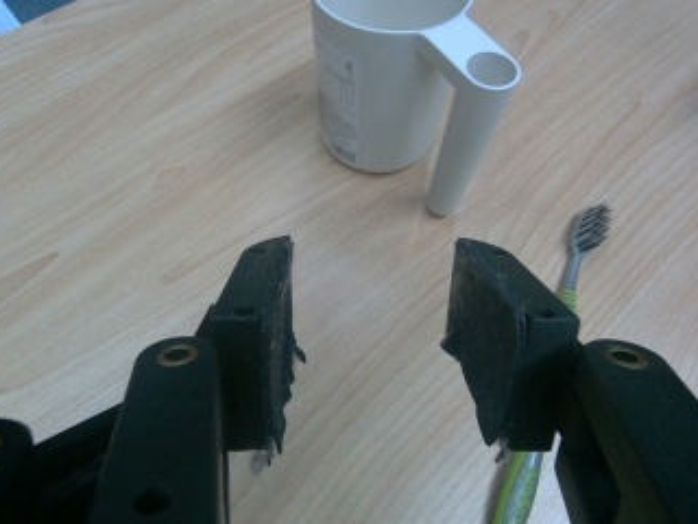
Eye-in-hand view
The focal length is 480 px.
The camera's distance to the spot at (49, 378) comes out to 22 cm.
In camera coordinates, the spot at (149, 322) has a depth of 23 cm.
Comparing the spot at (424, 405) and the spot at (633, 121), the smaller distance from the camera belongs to the spot at (424, 405).
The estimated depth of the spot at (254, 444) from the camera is 8 cm.
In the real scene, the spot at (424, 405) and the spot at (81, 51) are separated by 33 cm, point to point.
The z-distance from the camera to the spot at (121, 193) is 27 cm.
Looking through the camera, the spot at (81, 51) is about 33 cm away.
